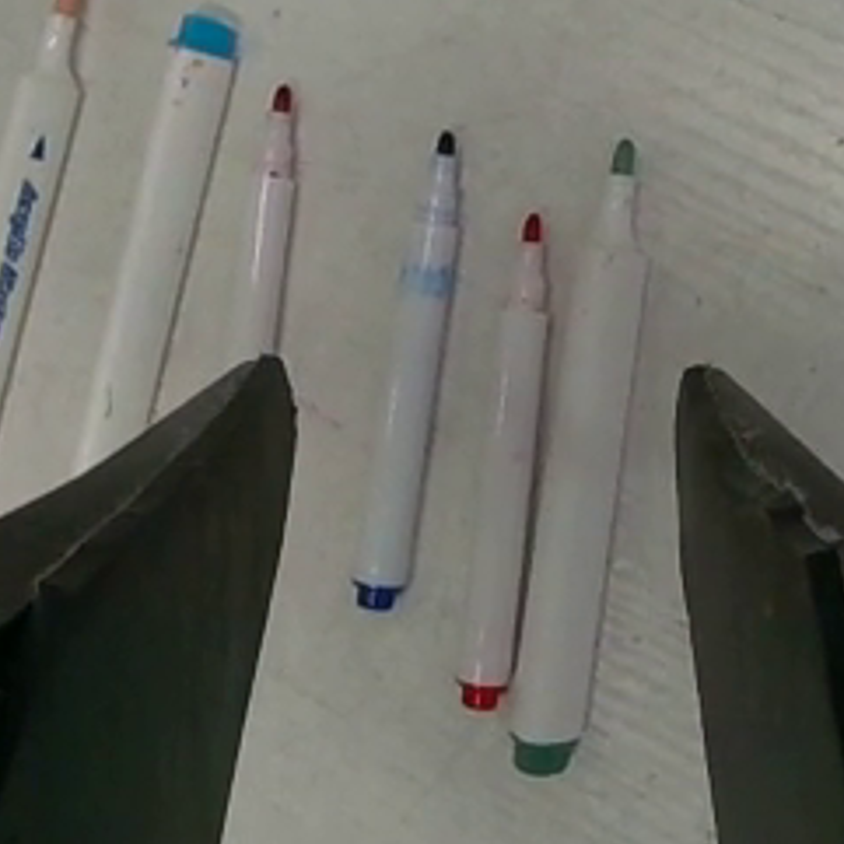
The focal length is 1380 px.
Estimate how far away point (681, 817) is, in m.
0.241
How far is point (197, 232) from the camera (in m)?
0.267
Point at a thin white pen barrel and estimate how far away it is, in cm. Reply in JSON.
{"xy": [509, 471], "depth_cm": 24.9}
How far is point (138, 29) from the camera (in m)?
0.273
